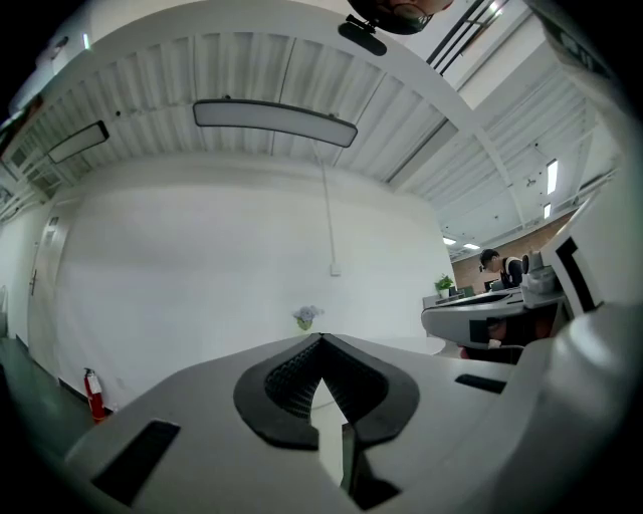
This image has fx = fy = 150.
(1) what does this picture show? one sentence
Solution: A wide fisheye shot past a gripper with black ribbed fingers, looking at a white-walled room with a person in the background on the right.
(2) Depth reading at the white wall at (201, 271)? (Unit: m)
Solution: Approx. 0.90 m
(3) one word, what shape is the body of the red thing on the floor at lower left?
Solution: Cylindrical
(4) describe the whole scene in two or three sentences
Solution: A fisheye view of an indoor office-like space with a big white wall, a corrugated white ceiling and hanging light panels. Pale gripper parts with black pads fill the bottom of the frame, and a red fire extinguisher stands on the floor at left. On the right, a dark-haired person is near a desk with a green plant.
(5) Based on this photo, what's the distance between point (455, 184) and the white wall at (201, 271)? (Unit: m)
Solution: Approx. 3.51 m
